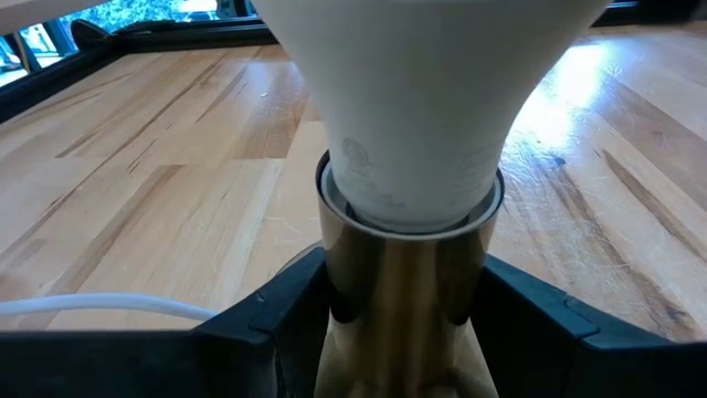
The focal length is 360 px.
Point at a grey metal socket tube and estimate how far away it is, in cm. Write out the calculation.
Location: (399, 353)
Opposite edges: (328, 275), (477, 276)
Span in pixels = sqrt((477 - 328)^2 + (276 - 275)^2) = 149 px
True span: about 3.6 cm
Depth = focal length * true span / span in pixels = 360 * 3.6 / 149 = 8.7 cm
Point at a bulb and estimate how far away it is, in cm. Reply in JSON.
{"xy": [423, 70], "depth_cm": 4.5}
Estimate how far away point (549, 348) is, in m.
0.063
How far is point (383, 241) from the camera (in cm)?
6.9
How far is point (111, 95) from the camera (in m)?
0.364
